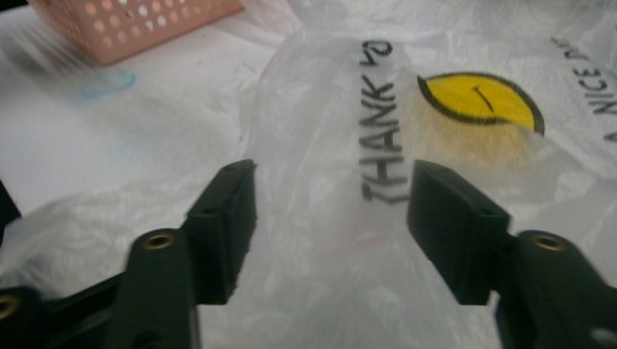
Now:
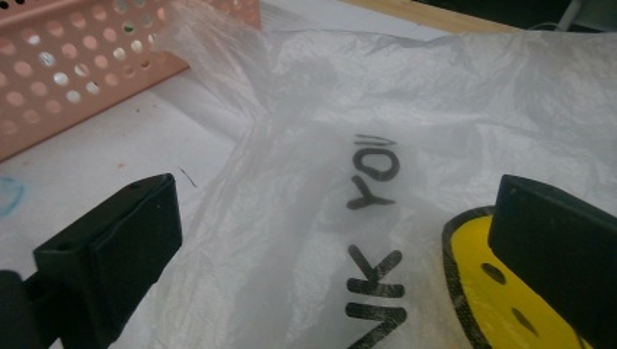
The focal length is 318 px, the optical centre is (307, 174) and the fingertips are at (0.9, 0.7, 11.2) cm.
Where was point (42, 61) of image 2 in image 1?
out of view
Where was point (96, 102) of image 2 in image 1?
[167, 30]
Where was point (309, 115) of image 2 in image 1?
[329, 33]
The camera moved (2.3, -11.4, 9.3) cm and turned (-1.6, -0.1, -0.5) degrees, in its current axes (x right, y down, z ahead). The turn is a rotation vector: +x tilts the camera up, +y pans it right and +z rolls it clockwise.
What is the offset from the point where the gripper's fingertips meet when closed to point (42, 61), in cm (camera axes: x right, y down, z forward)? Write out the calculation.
Same point in image 1: out of view, so can't triangulate
Depth by eye: about 21.1 cm
Right of the camera: about -17.8 cm
Down from the camera: about -7.6 cm
From the fingertips = (right, down, depth) - fingertips = (-17.8, -7.6, 21.1) - (0.9, 0.7, 11.2) = (-18.7, -8.3, 9.9) cm
Between the fingers? no
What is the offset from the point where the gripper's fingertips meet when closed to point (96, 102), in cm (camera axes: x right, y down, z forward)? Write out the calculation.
Same point in image 1: (167, 30)
Lens distortion: small
With the camera's turn undone = (167, 30) rotated by (1.6, 0.1, 0.5) degrees = (167, 18)
Disparity in y = 18 - 102 = -84 px
Pixels from centre = 18 - 174 = -156 px
Depth = (focal length * move down - pixels from centre * move ahead) / disparity = (318 * (-11.4) - (-156) * 9.3) / (-84) = (-3625.2 - (-1450.8)) / (-84) = -2174.4 / (-84) = 25.9 cm
Right of the camera: about -17.4 cm
Down from the camera: about -6.0 cm
From the fingertips = (right, down, depth) - fingertips = (-17.4, -6.0, 25.9) - (0.9, 0.7, 11.2) = (-18.3, -6.7, 14.7) cm
Between the fingers? no
